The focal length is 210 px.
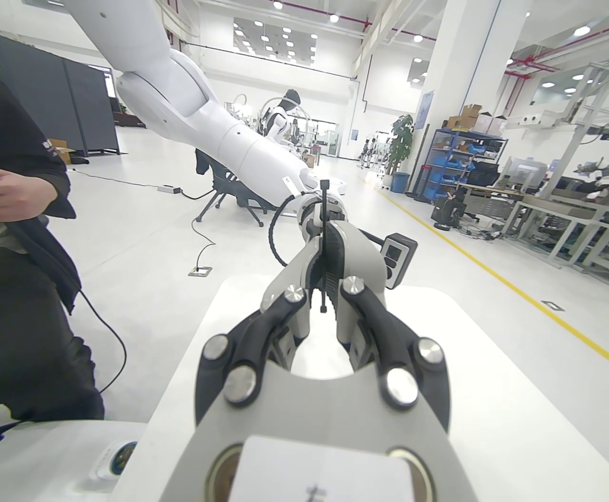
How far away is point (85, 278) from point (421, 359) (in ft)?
6.614

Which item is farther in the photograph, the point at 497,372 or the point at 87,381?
the point at 87,381

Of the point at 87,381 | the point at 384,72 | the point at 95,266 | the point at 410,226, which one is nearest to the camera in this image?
the point at 87,381

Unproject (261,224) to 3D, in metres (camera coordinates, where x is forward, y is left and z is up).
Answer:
(2.459, 0.706, 0.119)

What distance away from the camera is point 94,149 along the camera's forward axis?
383.7 cm

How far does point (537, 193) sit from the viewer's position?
3.442 m

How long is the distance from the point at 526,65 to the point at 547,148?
290.0cm

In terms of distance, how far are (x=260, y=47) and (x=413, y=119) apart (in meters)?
4.878

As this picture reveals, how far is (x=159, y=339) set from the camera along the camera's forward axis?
1.067 metres

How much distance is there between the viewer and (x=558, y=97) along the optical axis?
4.720 m

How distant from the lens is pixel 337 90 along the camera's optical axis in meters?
6.410

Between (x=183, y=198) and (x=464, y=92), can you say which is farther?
(x=464, y=92)

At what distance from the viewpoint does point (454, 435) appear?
11.41 inches

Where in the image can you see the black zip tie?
(325,202)

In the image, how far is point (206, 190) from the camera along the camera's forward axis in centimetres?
329.3

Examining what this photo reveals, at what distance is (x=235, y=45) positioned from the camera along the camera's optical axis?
20.100ft

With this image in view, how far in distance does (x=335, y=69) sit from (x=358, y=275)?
7.936 metres

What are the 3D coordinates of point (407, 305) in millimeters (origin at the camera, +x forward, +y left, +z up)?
(527, -213, -176)
